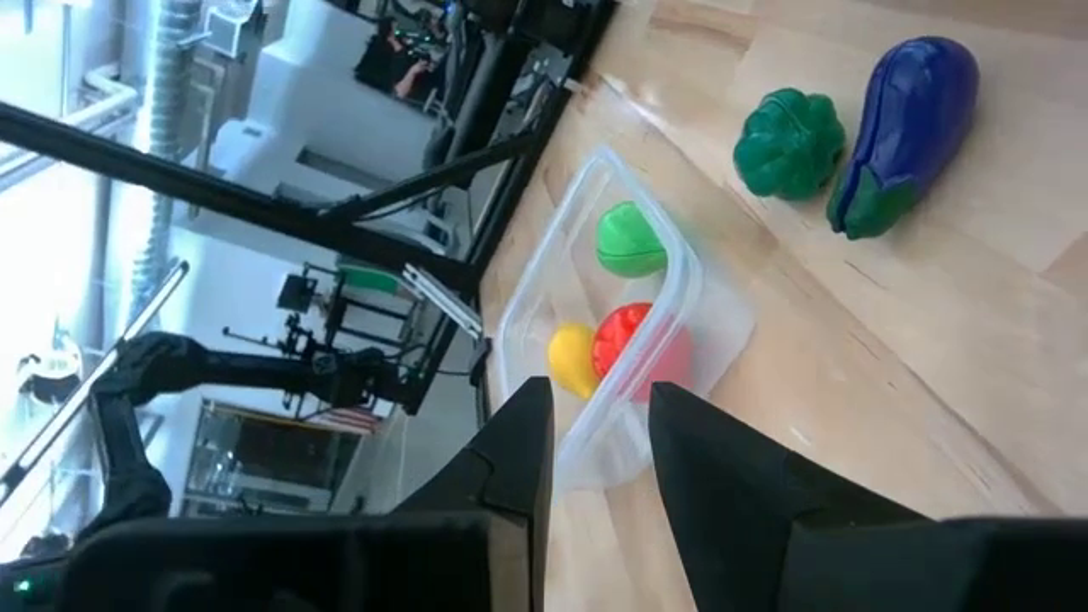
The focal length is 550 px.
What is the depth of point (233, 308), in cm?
444.1
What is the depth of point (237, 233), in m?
4.336
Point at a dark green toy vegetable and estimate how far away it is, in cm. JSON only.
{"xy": [791, 143], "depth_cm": 24.1}
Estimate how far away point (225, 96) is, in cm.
429.9
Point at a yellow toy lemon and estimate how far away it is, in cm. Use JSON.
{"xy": [572, 340], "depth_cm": 37.7}
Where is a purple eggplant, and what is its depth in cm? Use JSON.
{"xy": [923, 84], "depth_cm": 19.2}
